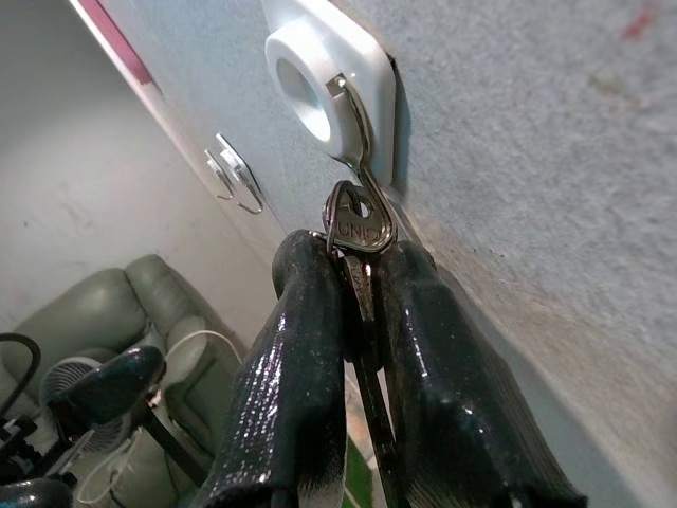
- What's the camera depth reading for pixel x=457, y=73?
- 6.4 cm
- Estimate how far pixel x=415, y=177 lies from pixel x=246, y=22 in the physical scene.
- 7.5 cm
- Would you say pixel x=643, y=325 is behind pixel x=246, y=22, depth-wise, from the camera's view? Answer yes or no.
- no
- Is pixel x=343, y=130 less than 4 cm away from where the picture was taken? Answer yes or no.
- no
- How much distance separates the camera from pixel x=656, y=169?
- 4.7 cm
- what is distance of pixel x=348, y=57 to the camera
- 7.9 cm
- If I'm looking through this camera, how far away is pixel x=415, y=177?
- 9.4 cm
